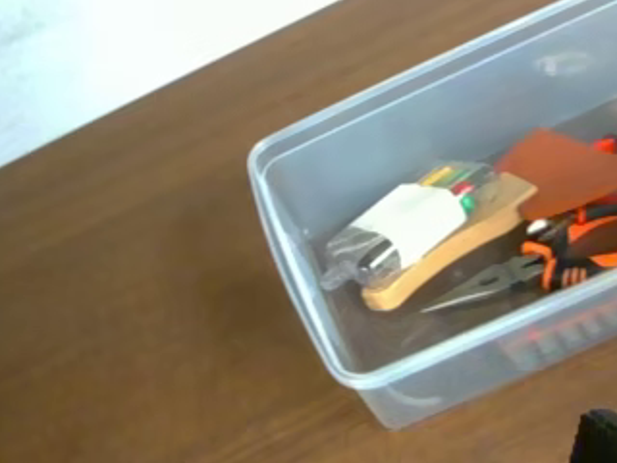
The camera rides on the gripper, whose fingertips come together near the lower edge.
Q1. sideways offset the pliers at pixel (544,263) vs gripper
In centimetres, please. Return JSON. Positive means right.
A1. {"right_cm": 16.5}

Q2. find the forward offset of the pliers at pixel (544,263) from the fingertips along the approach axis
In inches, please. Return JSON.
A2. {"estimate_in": 10.5}

